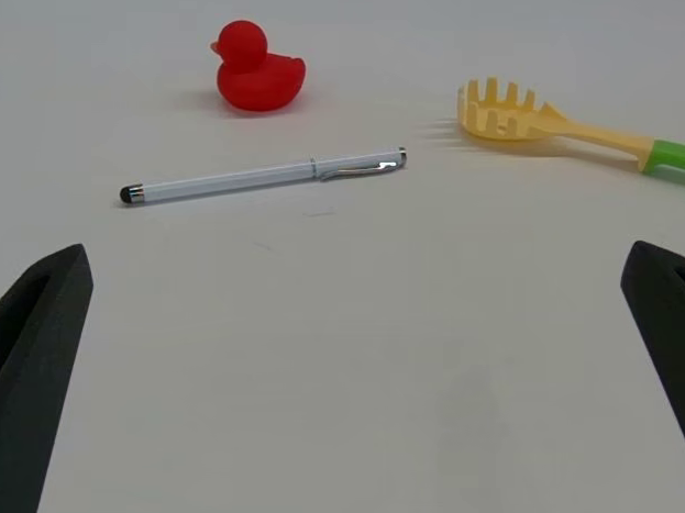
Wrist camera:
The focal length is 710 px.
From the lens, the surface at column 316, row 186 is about 34.6 cm away.
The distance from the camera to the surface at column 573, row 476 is 21.9 cm.
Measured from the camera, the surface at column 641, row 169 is 35.5 cm away.
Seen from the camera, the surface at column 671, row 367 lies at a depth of 10.9 cm.
